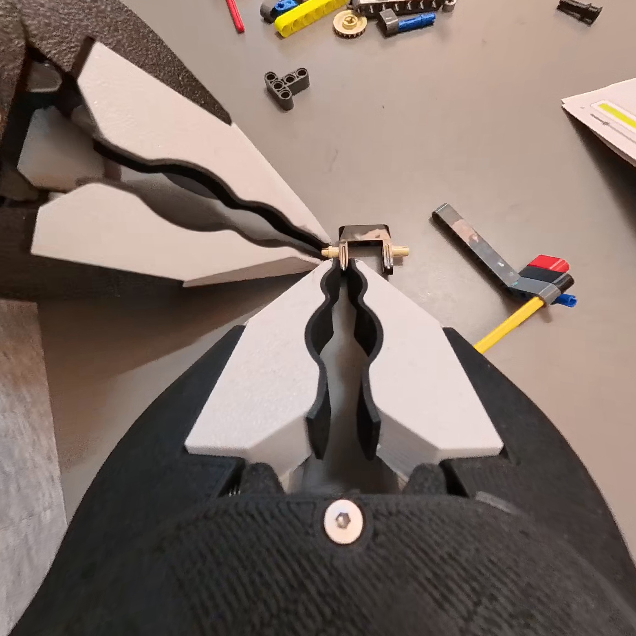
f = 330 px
direct distance the surface at (549, 183)–the surface at (449, 203) ... 53 mm
direct distance the surface at (90, 45)–the surface at (598, 527) ... 162 mm
direct distance the surface at (510, 57)–the surface at (348, 432) ... 228 mm
camera-to-surface at (598, 527) distance ... 52 mm
